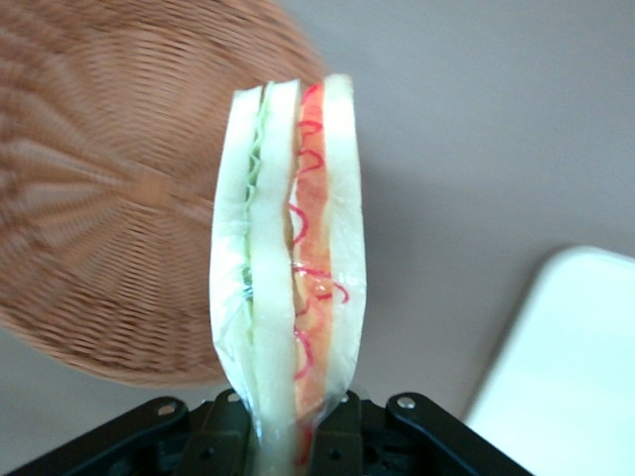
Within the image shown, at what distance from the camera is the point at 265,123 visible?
0.130m

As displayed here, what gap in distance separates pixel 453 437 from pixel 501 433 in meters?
0.316

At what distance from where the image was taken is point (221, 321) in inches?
4.41

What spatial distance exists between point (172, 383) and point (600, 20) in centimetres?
38.9

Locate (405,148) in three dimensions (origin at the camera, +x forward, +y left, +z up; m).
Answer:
(0.279, -0.062, 0.069)

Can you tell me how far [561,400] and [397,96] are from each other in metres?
0.299

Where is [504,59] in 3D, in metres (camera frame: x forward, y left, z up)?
(0.258, -0.125, 0.124)

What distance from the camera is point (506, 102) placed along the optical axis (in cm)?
26.7

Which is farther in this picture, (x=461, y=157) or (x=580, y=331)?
(x=580, y=331)

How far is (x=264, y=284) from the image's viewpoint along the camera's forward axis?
0.366ft

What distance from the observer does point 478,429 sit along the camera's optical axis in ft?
1.157

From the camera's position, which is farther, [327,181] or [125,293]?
[125,293]

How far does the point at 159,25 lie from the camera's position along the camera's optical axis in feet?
0.820

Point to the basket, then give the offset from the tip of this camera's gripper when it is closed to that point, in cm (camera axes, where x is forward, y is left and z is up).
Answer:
[110, 207], offset (13.0, 14.8, 8.0)

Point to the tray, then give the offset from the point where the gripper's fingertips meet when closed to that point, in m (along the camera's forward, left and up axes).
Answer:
[575,377], offset (0.168, -0.234, -0.064)

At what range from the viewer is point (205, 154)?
27.7cm

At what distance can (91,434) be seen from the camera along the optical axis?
100 millimetres

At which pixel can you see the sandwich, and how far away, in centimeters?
(287, 278), 11.1 centimeters

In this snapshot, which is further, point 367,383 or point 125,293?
point 367,383

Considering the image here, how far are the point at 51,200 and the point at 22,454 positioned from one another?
0.275 metres
